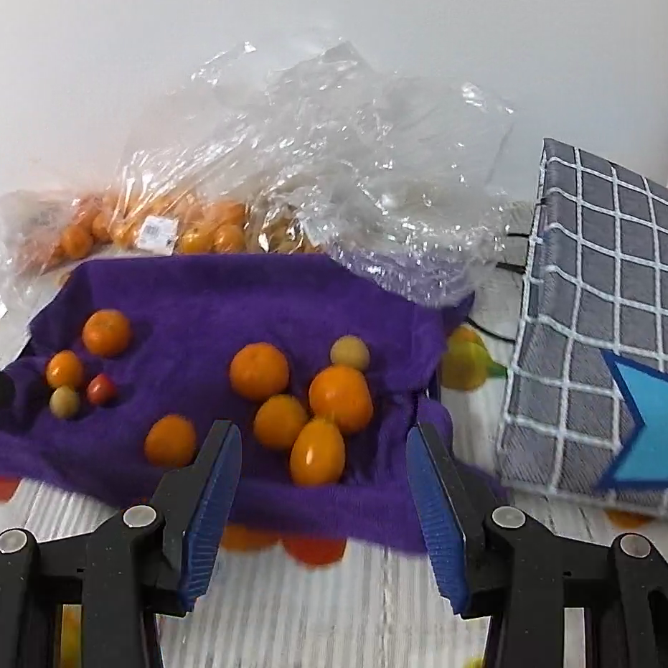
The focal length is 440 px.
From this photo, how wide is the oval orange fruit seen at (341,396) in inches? 1.6
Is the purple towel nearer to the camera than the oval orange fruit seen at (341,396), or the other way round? oval orange fruit
